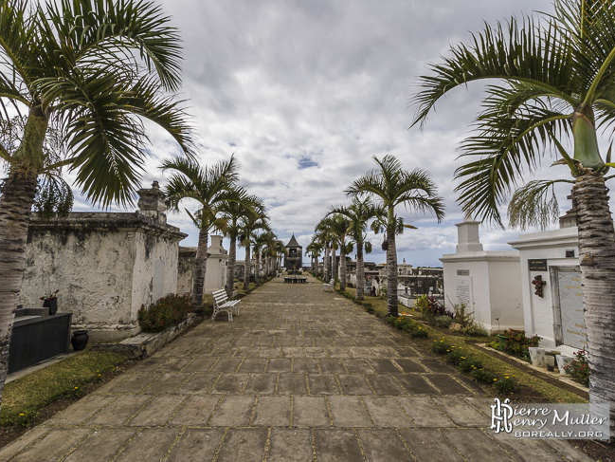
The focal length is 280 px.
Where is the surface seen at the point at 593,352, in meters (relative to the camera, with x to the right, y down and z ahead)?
(3.04, 1.30, 3.18)

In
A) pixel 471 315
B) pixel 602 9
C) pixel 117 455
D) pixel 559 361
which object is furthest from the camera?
pixel 471 315

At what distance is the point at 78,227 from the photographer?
5.96 metres

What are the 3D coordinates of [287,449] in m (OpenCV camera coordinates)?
(-0.21, 2.20, 2.82)

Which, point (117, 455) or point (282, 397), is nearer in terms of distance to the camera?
point (117, 455)

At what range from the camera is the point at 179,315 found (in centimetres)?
746

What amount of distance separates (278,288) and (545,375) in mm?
18453

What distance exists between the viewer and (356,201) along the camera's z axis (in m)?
15.6

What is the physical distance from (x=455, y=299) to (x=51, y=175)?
11171 millimetres

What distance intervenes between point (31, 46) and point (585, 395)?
8.55 m

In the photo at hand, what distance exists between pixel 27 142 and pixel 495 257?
34.0 feet

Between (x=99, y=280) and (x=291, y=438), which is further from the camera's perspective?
(x=99, y=280)

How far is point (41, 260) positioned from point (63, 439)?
4912 millimetres

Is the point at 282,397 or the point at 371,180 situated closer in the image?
the point at 282,397

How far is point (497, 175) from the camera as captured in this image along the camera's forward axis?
13.5 feet

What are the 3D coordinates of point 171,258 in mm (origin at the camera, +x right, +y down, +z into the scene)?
(-4278, 861, 8459)

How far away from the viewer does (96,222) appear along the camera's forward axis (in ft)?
19.4

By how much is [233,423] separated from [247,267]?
17.6m

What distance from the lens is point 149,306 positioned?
6.92m

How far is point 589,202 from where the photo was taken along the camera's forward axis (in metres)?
3.30

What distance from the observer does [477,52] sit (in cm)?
368

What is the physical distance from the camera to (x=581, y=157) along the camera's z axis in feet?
11.2

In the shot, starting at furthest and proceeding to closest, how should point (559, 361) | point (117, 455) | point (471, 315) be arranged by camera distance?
point (471, 315) > point (559, 361) > point (117, 455)
